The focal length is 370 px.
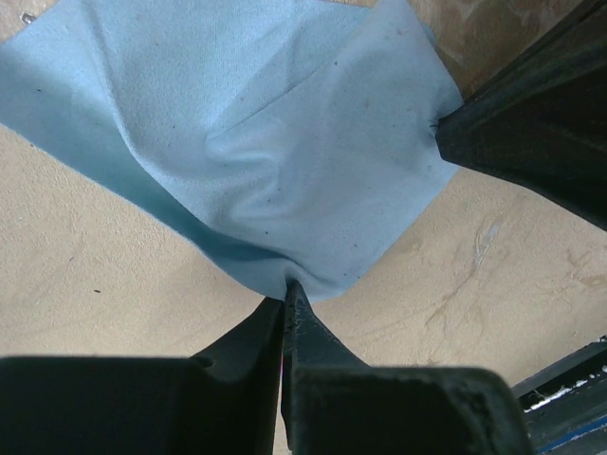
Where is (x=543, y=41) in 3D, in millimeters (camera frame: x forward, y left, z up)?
(78, -50, 40)

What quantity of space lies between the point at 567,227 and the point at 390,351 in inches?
3.94

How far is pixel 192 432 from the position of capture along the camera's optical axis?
0.033m

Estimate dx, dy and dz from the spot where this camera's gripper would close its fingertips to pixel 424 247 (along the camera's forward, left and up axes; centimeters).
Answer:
(0.2, -5.6, 1.8)

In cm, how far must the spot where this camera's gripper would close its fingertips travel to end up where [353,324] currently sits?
4.5

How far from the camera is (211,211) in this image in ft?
0.399

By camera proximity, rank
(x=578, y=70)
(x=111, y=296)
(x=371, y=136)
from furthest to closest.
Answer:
(x=111, y=296)
(x=371, y=136)
(x=578, y=70)

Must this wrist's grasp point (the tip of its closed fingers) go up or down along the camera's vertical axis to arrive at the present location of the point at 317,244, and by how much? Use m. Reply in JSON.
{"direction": "up", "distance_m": 0.020}

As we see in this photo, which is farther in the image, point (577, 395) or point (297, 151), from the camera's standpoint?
point (577, 395)

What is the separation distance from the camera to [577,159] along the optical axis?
8.3cm

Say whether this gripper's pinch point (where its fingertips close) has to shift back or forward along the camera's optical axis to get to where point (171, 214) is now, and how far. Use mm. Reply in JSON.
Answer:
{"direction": "back", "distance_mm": 22}

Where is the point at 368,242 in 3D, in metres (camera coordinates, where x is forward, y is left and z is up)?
(0.143, -0.023, -0.004)

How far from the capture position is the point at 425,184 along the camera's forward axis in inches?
5.03

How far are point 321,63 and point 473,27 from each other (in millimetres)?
44

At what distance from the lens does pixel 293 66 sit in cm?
10.3

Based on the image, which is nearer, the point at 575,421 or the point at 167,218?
the point at 167,218

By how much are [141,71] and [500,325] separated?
0.631ft

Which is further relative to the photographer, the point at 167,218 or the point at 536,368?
the point at 536,368

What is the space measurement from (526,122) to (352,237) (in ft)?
0.232

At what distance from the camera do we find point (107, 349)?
169mm

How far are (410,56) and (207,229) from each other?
8.5cm

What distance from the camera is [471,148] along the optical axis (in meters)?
0.102

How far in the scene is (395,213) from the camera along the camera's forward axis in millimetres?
135

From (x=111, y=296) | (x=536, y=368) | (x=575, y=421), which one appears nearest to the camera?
(x=111, y=296)

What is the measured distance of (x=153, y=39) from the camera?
0.306 ft

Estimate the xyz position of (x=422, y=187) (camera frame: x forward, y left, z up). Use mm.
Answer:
(128, -40, 15)

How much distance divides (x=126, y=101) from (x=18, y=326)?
11.9 cm
